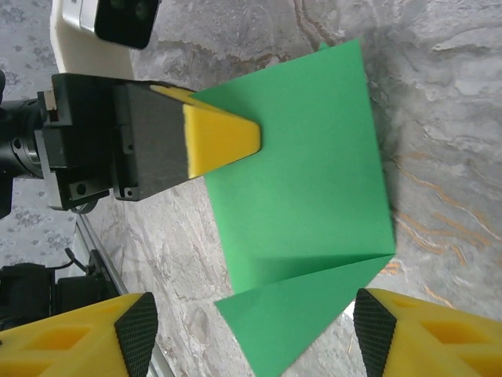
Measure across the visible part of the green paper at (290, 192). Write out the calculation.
Actual size ≈ 13.5 cm
Opposite edges: (269, 68), (316, 336)
Size in the image = √((316 − 269)² + (336 − 68)²) = 272 px
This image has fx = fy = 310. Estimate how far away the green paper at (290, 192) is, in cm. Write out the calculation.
Distance from the camera = focal length × actual size / size in the image = 310 × 13.5 / 272 = 15.4 cm
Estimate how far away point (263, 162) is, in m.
0.163
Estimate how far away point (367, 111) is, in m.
0.141
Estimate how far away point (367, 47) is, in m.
0.161
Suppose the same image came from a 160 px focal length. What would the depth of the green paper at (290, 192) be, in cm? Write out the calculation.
Distance from the camera = focal length × actual size / size in the image = 160 × 13.5 / 272 = 7.9 cm
